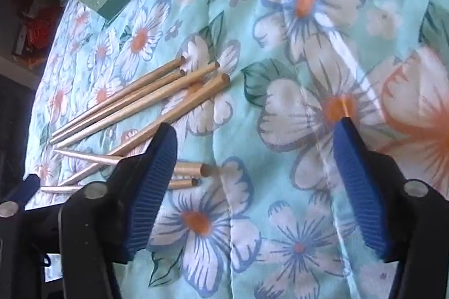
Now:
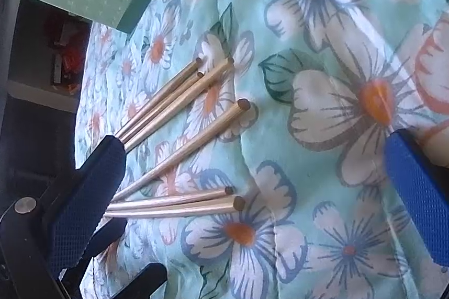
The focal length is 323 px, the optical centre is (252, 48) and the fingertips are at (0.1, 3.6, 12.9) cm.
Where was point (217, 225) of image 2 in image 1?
[176, 212]
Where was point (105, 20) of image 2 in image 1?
[88, 2]
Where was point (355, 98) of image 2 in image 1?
[319, 107]
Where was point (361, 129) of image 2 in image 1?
[320, 136]
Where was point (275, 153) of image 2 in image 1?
[241, 151]
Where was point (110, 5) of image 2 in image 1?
out of view
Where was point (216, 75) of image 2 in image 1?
[199, 76]
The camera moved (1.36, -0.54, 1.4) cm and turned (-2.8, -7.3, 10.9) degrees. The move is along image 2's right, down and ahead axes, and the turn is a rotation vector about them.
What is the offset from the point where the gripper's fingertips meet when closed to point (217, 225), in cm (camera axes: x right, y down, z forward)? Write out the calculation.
Same point in image 1: (176, 212)
Lens distortion: large, but it mostly cancels out here
Corrected for the turn = (176, 212) rotated by (2.8, 7.3, -10.9) degrees = (249, 197)
Disparity in x = 249 - 217 = 32 px
Pixels from centre = 249 - 252 = -3 px
Depth = (focal length * move right - pixels from centre * move ahead) / disparity = (323 * 1.36 - (-3) * 1.4) / 32 = (439.28 - (-4.2)) / 32 = 443.48 / 32 = 13.9 cm
Right of the camera ~ -1.7 cm
Down from the camera ~ 8.6 cm
From the fingertips = (right, down, depth) - fingertips = (-1.7, 8.6, 13.9) - (0.1, 3.6, 12.9) = (-1.8, 5.0, 1.0) cm
Between the fingers? no
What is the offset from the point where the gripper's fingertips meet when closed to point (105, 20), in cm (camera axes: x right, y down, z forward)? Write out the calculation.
Same point in image 1: (88, 2)
Lens distortion: too large to triangulate
Depth by eye ~ 32.5 cm
Right of the camera ~ -16.1 cm
Down from the camera ~ -3.1 cm
From the fingertips = (right, down, depth) - fingertips = (-16.1, -3.1, 32.5) - (0.1, 3.6, 12.9) = (-16.2, -6.7, 19.6) cm
Between the fingers? no
